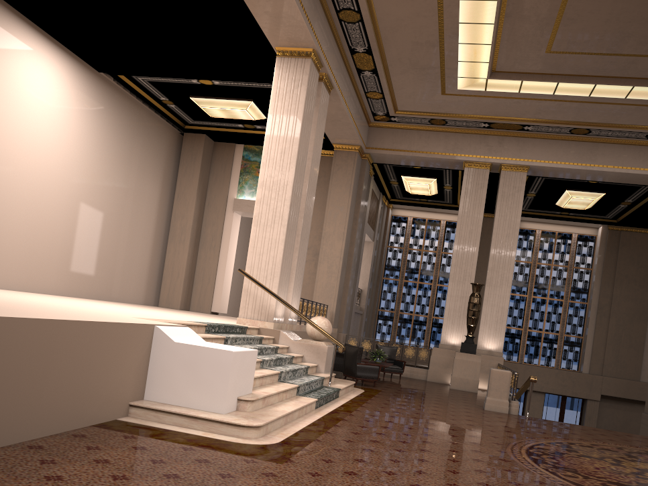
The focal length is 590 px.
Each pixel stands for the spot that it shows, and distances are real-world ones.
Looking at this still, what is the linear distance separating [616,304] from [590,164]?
8022mm

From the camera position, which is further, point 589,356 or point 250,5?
point 589,356

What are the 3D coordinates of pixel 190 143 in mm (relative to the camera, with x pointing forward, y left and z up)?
(18443, 4070, 3010)

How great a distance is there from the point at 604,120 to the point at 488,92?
10.7 feet

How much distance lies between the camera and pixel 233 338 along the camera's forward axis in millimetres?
8902

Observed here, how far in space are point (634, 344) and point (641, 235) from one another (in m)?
4.06

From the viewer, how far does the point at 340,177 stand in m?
17.3

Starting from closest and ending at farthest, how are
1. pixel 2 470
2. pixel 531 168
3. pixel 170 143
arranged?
1. pixel 2 470
2. pixel 531 168
3. pixel 170 143

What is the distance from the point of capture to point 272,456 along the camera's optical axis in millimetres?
5073

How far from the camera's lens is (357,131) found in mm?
16329

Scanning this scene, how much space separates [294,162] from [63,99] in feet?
18.9

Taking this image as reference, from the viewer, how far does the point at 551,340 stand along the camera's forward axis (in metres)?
22.8

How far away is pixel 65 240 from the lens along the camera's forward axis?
13.8 metres

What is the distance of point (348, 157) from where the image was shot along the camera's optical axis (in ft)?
56.8

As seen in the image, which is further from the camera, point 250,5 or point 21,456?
point 250,5

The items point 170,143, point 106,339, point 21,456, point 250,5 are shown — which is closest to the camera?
point 21,456

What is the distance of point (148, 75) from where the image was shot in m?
14.3

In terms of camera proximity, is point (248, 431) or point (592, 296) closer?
point (248, 431)

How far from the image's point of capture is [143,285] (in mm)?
17289

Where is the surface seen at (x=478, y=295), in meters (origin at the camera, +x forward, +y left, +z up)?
(15.26, -4.01, -1.37)

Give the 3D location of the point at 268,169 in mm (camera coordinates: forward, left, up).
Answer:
(11570, 1061, 1400)

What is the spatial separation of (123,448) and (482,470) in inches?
136

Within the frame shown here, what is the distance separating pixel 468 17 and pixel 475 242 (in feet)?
22.5
